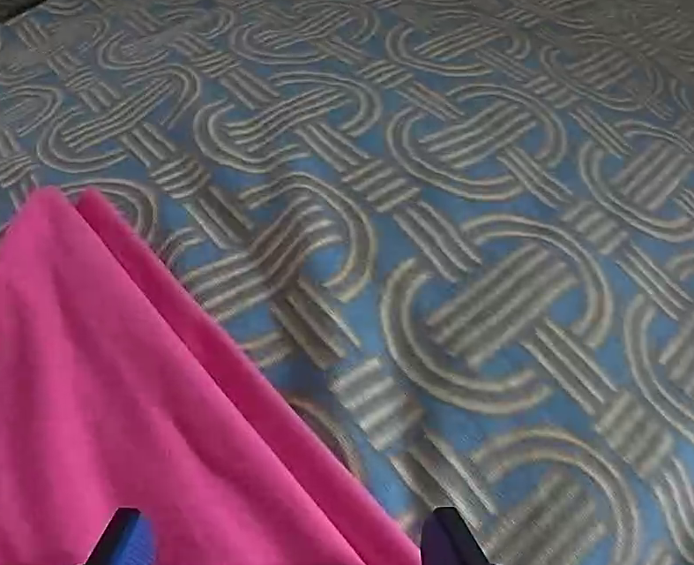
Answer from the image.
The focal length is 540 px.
**Question:** Which one is deeper in the image, the point at (529, 268) or the point at (375, 118)?
**Answer:** For the point at (375, 118) versus the point at (529, 268), the deeper object is the point at (375, 118).

**Question:** Do you think the point at (62, 484) or the point at (117, 321) is closer to the camera?
**Answer:** Looking at the point at (62, 484) and the point at (117, 321), the camera sits closer to the point at (62, 484).

**Question:** How far are the point at (676, 124) and the point at (375, 118) from each other in cm? A rough figure will do.
**Answer:** The real-world distance between the point at (676, 124) and the point at (375, 118) is approximately 16 cm.

**Question:** Find the distance between the point at (619, 183) and the camera. Give it in cm. A rough figure will do.
**Answer:** Measured from the camera, the point at (619, 183) is 21 cm away.

**Question:** What is the direct line distance between the point at (272, 41) and the point at (619, 183) in cm? A rough figure will do.
**Answer:** A string stretched from the point at (272, 41) to the point at (619, 183) would measure 18 cm.

